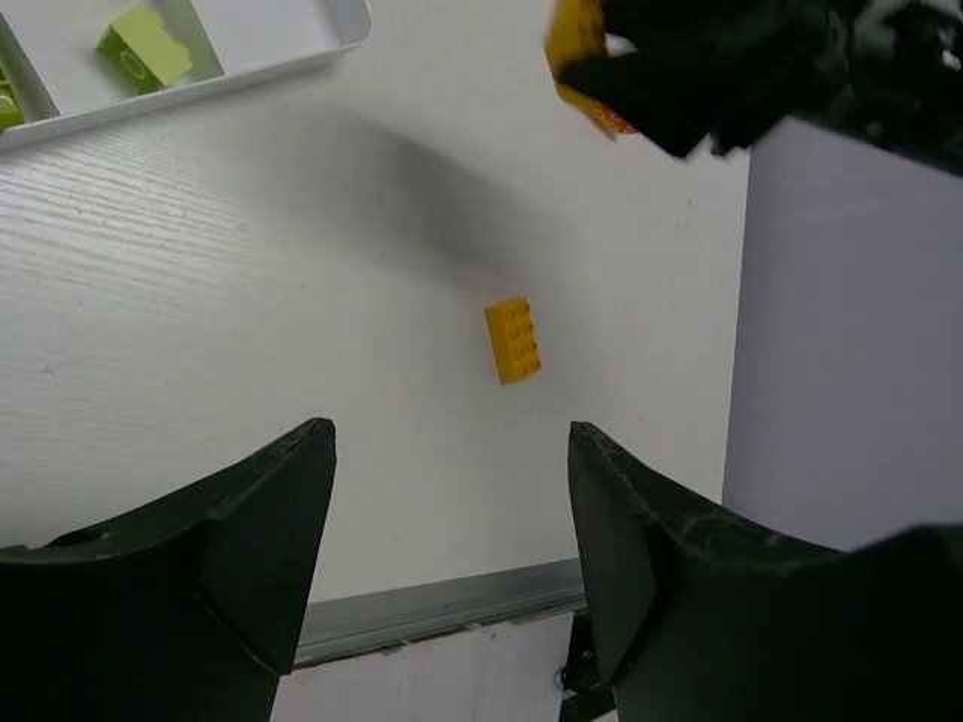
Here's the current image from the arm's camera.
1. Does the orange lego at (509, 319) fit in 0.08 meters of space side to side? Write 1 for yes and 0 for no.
1
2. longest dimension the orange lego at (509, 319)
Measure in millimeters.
Roughly 64 millimeters.
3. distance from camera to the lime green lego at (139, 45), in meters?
Roughly 0.268 meters.
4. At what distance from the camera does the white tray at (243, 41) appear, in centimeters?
Roughly 33.0 centimeters.
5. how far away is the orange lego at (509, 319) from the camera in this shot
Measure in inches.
Roughly 18.4 inches.
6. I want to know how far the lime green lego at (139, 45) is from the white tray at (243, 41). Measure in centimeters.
Roughly 7.5 centimeters.
